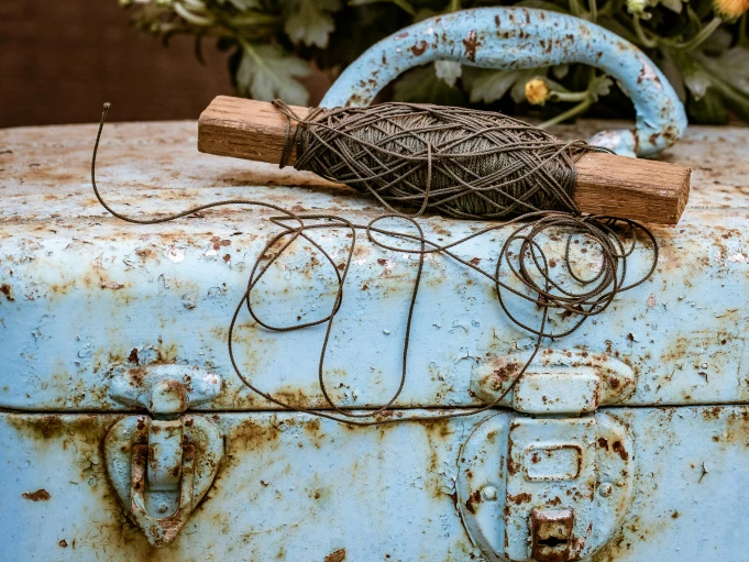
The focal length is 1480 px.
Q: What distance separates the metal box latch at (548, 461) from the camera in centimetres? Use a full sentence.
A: The metal box latch at (548, 461) appears at a camera distance of 43.5 centimeters.
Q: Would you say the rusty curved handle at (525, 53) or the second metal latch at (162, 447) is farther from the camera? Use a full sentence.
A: Of the two, the rusty curved handle at (525, 53) and the second metal latch at (162, 447), the farther is the rusty curved handle.
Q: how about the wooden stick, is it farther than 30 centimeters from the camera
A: Yes.
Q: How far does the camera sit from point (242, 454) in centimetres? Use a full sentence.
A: The range from the camera to point (242, 454) is 43.1 centimeters.
